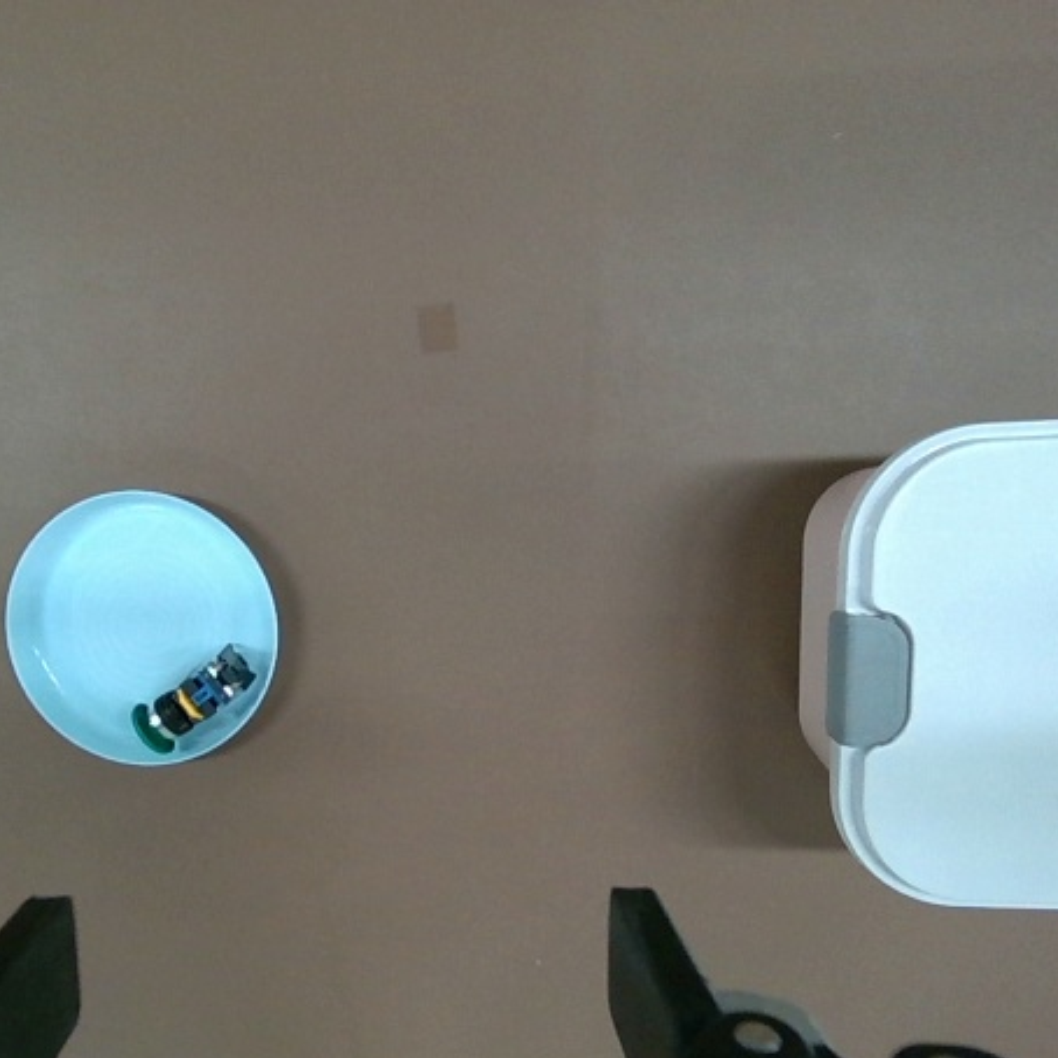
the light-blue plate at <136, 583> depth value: 60.8 centimetres.
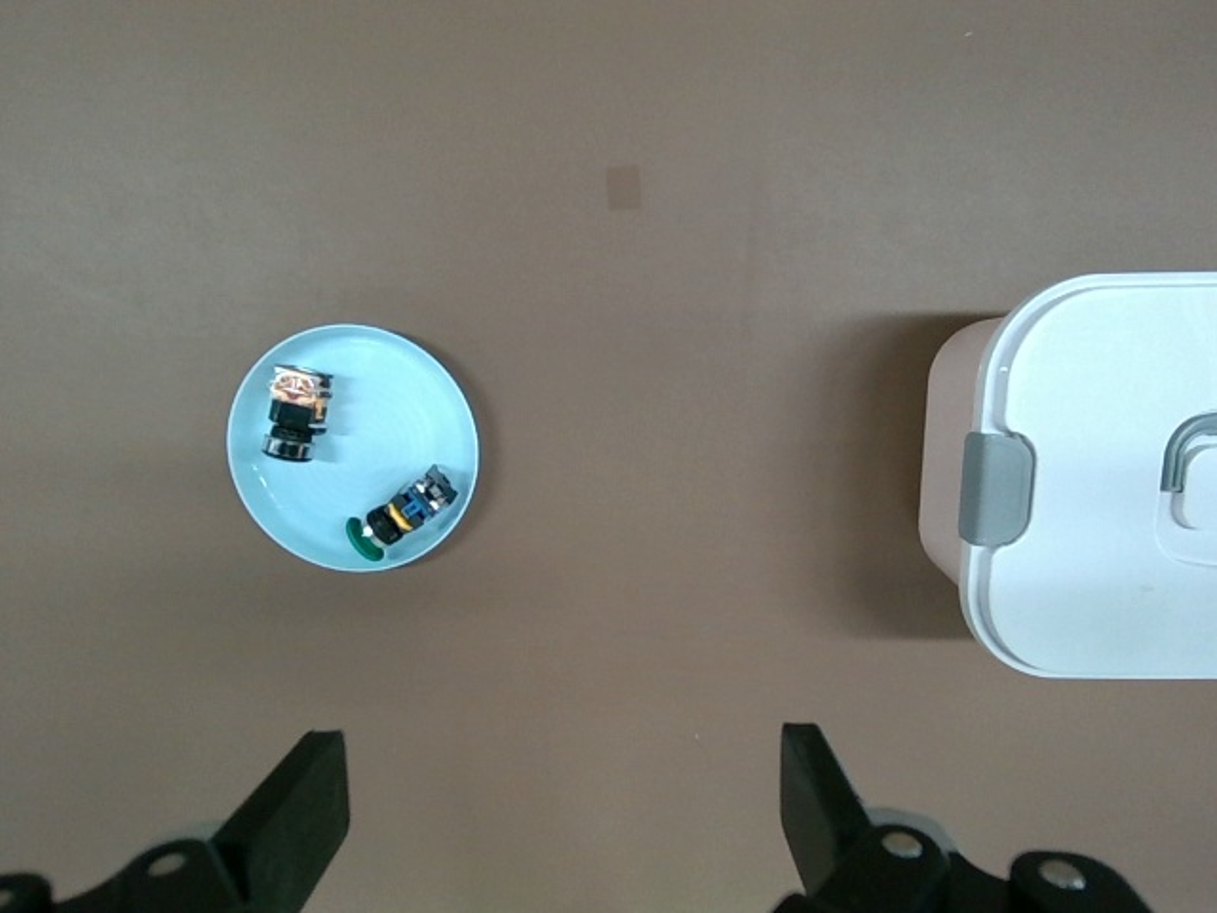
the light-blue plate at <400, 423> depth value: 55.6 centimetres.
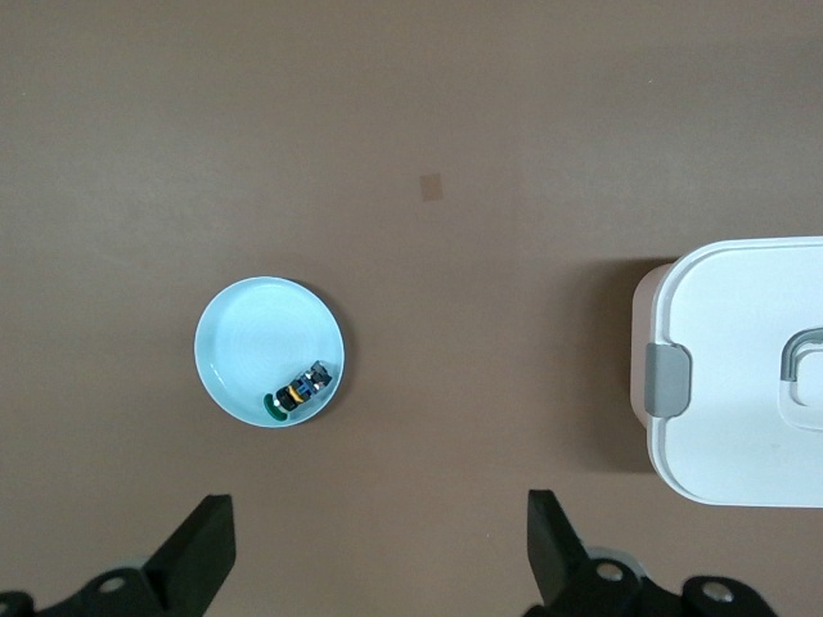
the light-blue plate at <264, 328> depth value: 61.1 centimetres.
